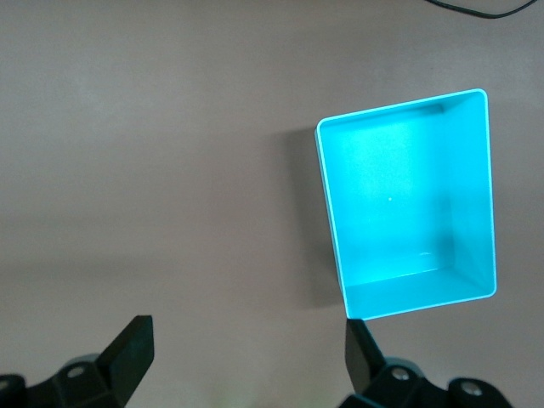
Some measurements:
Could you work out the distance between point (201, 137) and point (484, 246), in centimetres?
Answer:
about 49.8 centimetres
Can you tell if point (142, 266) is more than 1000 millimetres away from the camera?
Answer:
nope
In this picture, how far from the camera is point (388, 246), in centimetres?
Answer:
about 59.8 centimetres
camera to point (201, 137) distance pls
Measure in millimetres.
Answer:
about 558 millimetres
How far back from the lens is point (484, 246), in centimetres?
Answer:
about 52.5 centimetres
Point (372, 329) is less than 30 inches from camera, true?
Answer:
yep
